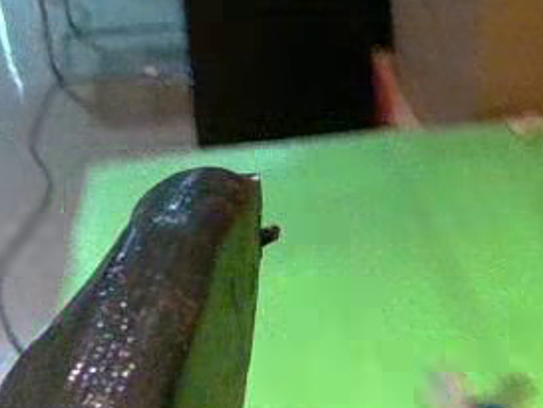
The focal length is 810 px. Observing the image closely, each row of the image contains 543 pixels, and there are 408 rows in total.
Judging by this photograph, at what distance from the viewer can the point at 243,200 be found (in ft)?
0.296

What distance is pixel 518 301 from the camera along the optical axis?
0.441 m

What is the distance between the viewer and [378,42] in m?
0.995

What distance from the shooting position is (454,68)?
684 mm

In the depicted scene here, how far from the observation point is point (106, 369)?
0.215 ft

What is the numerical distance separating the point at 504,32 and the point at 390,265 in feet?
0.796

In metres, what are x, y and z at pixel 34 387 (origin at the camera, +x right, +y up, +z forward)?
(-0.018, -0.014, 0.067)

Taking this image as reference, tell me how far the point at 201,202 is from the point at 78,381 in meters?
0.025

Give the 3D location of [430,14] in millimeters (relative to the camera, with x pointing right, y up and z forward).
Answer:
(151, 178, 743)

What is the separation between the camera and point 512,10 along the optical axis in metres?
0.601

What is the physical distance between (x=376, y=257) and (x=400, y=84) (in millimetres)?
438

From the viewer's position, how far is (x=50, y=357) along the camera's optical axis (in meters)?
0.068

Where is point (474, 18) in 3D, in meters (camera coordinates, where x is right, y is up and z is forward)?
(0.160, 0.145, 0.612)

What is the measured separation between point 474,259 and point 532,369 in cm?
9.6

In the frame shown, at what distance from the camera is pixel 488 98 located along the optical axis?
63.9 centimetres

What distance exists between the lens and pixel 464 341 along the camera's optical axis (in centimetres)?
41.6
